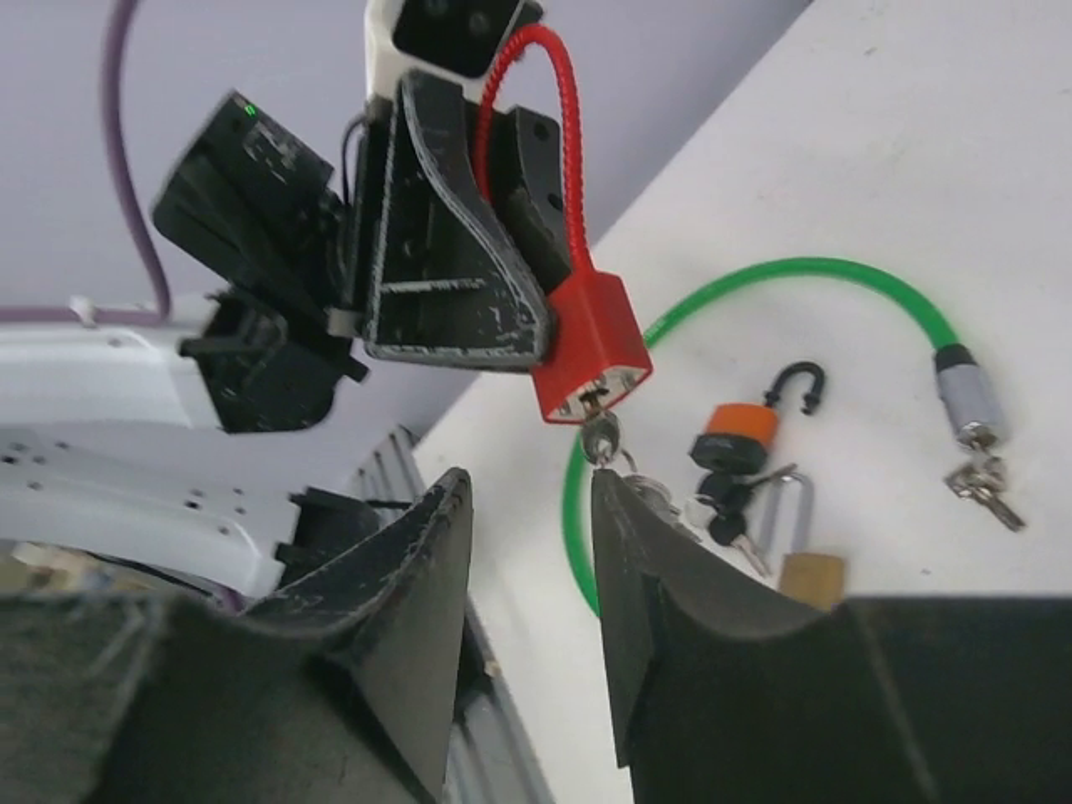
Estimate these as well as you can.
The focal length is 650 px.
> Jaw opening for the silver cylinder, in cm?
2.2 cm
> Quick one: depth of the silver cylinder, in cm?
30.5 cm
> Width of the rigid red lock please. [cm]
2.5 cm
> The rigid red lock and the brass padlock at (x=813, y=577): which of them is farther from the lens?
the brass padlock
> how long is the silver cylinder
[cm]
4.3 cm
